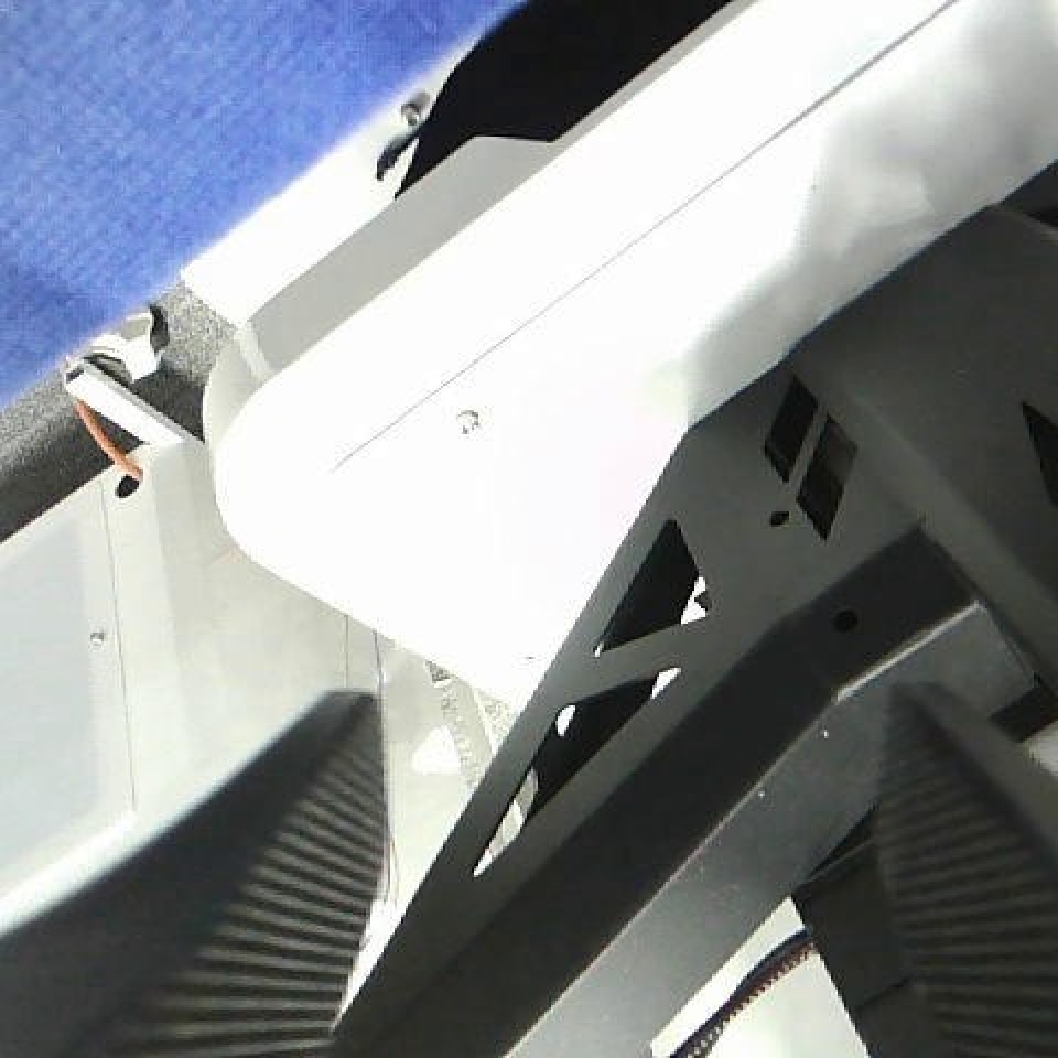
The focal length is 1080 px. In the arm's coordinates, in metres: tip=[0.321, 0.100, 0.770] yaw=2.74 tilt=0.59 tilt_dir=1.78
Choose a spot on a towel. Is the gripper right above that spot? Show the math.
Towel: pixel (153, 179)
Spot straight below the gripper: (514, 487)
Error right in the picture ~ -0.031 m
Error up in the picture ~ 0.055 m
Picture right, in the arm's axes = (cos(yaw), sin(yaw)) = (cos(2.74), sin(2.74)) = (-0.920, 0.391)
Picture up, in the arm's axes = (-sin(yaw), cos(yaw)) = (-0.391, -0.920)
Move = error right * picture right + error up * picture up = -0.031 * (-0.920, 0.391) + 0.055 * (-0.391, -0.920) = (0.007, -0.063) m
New position = tip + move = (0.321, 0.100) + (0.007, -0.063) = (0.328, 0.037) m
Distance to move = sqrt(0.007**2 + (-0.063)**2) = 0.063 m
Lined up (within 0.02 m)? 0.063 >= 0.02, so no
